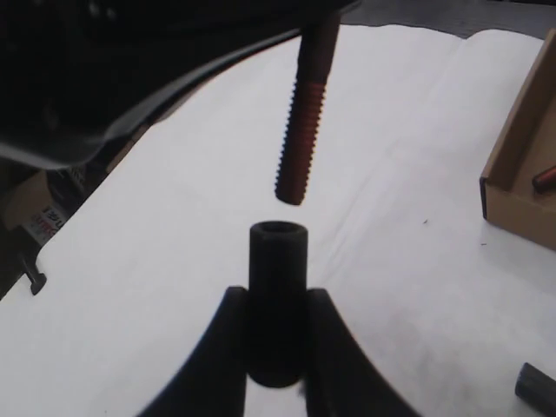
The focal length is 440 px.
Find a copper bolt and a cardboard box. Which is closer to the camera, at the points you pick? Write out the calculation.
Copper bolt: pixel (319, 36), depth ≈ 11.4 cm
Cardboard box: pixel (524, 151), depth ≈ 34.0 cm
Comparison: 11.4 < 34.0
Closer to the camera: copper bolt
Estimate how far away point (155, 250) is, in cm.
45.8
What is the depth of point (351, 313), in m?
0.328
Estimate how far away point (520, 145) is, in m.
0.329
